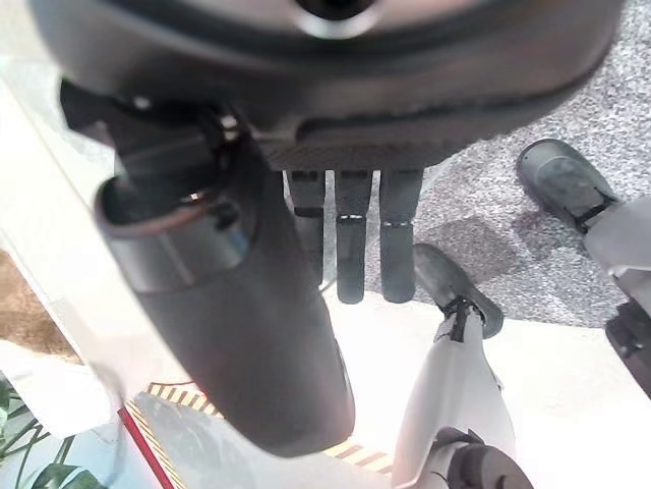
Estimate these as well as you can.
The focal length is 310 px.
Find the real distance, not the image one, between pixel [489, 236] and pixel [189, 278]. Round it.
It comes to 57 centimetres.
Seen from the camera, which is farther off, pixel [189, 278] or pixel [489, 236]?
It's pixel [489, 236].
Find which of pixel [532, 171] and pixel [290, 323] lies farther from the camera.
I think pixel [532, 171].
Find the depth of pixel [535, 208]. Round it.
Close to 49 centimetres.
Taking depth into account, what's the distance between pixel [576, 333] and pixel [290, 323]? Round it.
About 64 centimetres, straight-line.
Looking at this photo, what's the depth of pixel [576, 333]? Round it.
About 52 centimetres.
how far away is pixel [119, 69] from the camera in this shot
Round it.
Around 4 centimetres.
